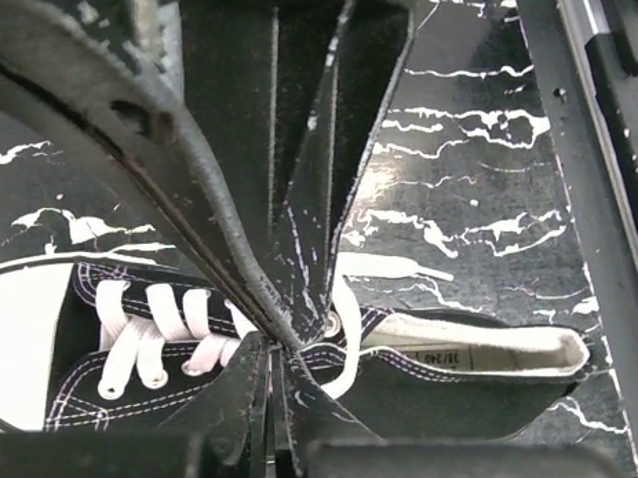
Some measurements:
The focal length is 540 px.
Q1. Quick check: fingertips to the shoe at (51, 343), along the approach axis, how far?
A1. 3.1cm

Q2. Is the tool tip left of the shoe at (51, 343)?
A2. no

